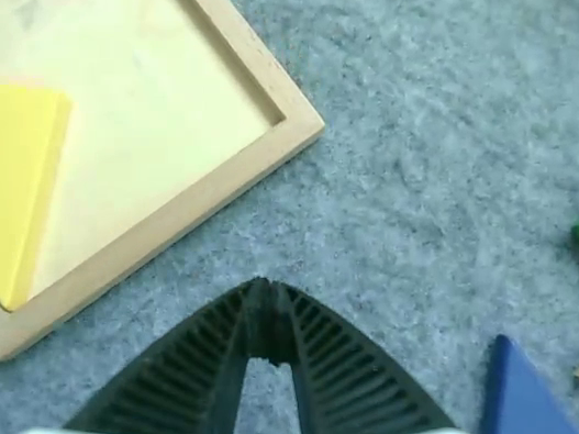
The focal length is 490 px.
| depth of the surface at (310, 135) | 16.1 cm |
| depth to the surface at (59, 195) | 16.2 cm |
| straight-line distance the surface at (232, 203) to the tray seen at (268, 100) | 3.6 cm |
